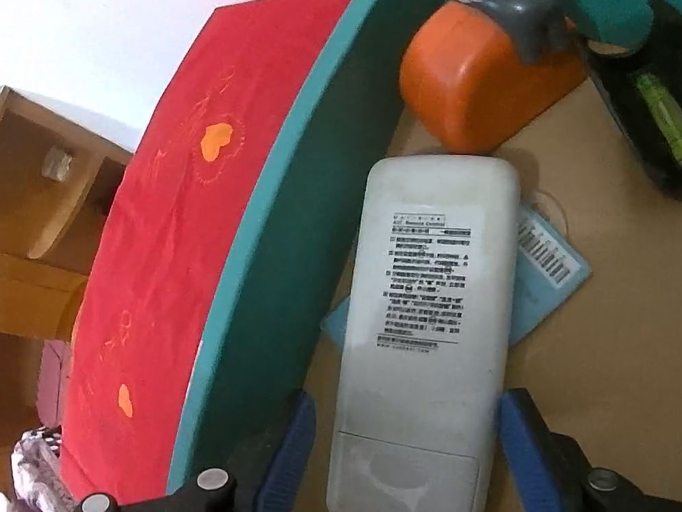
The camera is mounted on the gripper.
Judging by the image, how wide do you think the printed label at (430, 253) is, in millimetres? No need to be exact. Write numbers in words.
=> twenty-six millimetres
What's the distance to the barcode at (541, 247) from the camera position, in millimetres? No need to be exact. Write numbers in words.
=> one hundred thirty-nine millimetres
Need depth of the printed label at (430, 253) from the camera. In millimetres, please. No need to be exact. Write numbers in words.
=> one hundred thirty-three millimetres
How long is the printed label at (430, 253) please, in millimetres? No need to be exact. Write numbers in words.
=> forty-four millimetres
